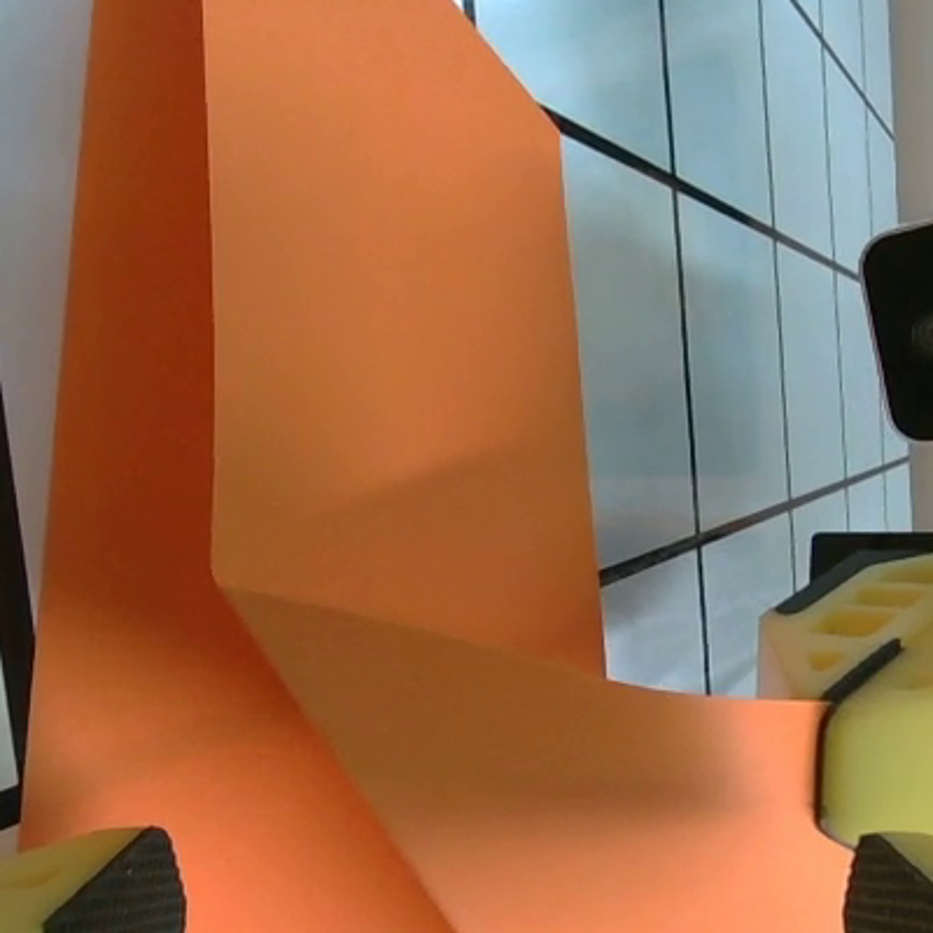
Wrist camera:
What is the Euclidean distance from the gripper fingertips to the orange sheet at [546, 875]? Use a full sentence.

The separation between the fingertips and the orange sheet at [546, 875] measures 0.4 centimetres.

